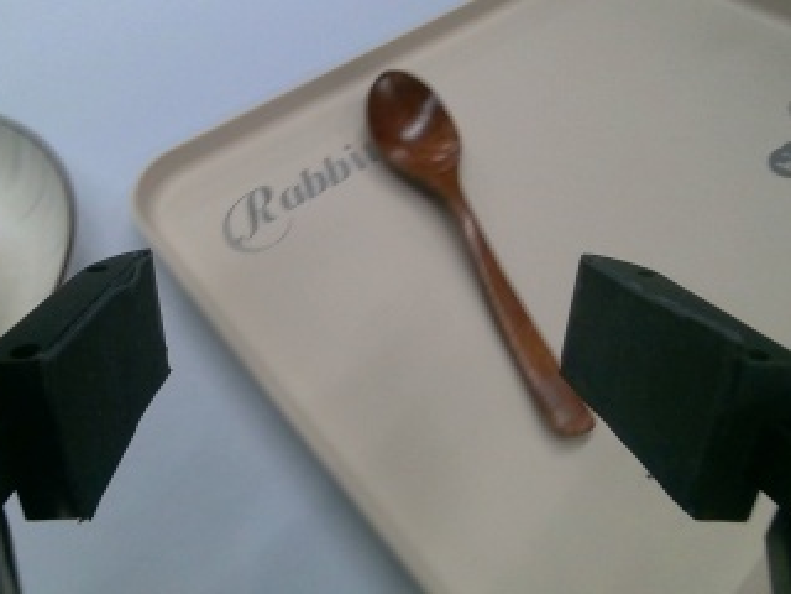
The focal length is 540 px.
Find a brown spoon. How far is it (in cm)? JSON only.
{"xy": [411, 122], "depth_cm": 25.1}
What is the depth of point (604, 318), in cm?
9.4
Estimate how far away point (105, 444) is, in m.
0.082
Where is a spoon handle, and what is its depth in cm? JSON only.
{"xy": [562, 409], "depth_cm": 18.3}
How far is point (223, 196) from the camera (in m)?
0.243
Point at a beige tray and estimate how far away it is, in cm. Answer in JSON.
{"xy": [629, 102], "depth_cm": 27.7}
